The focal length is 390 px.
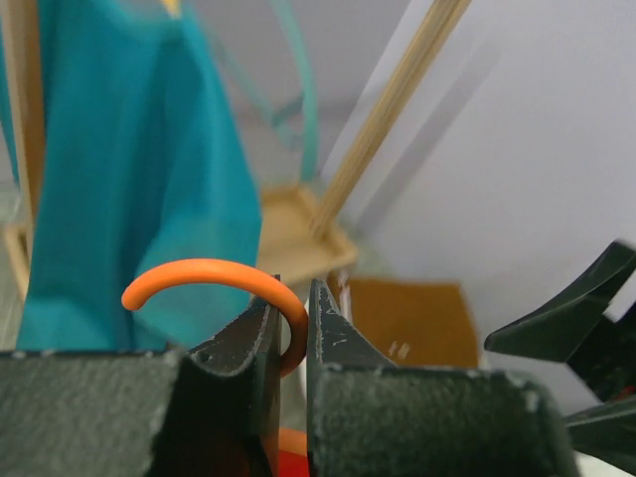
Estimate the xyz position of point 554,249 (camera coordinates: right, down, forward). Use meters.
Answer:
(0.412, 0.015, 0.669)

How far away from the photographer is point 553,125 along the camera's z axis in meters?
0.640

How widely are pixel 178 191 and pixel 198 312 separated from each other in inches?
3.88

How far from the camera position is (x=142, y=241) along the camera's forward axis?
37.5 cm

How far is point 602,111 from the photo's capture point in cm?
58.7

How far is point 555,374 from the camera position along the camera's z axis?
71.1cm

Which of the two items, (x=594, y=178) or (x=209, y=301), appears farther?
(x=594, y=178)

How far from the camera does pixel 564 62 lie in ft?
2.017

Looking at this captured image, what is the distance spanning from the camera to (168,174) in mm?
308

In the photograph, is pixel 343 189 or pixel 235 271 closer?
pixel 235 271

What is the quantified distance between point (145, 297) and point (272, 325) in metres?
0.041

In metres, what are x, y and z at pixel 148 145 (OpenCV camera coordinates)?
(-0.133, -0.076, 0.307)

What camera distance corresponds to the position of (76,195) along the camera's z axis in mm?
379

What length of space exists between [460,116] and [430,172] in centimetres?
12.6

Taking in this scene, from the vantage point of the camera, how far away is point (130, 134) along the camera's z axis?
0.984 ft

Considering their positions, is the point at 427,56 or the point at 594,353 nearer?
the point at 594,353

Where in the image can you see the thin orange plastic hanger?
(199, 273)

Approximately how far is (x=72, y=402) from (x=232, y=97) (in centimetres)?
79.7
